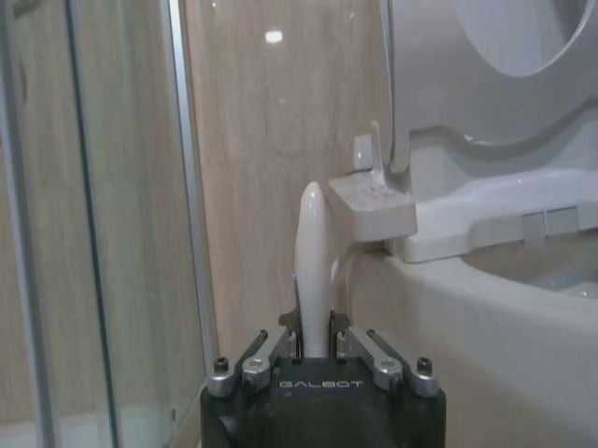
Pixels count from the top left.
(1) Less than 40 cm from the camera: is that where the spot at pixel <547, 348> is? Answer yes or no.
Solution: yes
(2) Quick one: depth of the spot at pixel <534, 133> (cm)?
Solution: 45.1 cm
(3) From this vantage point, how far off is the spot at pixel <233, 105> (cm)?
Solution: 72.6 cm
